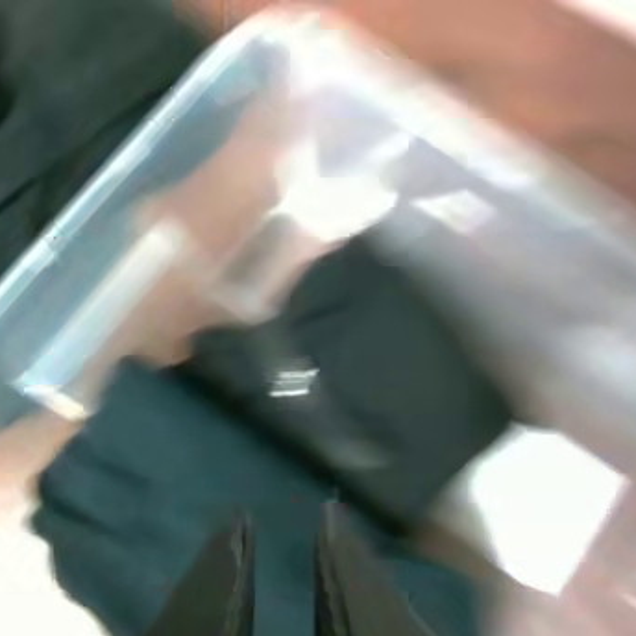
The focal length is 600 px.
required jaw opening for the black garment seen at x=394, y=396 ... 10.9 centimetres
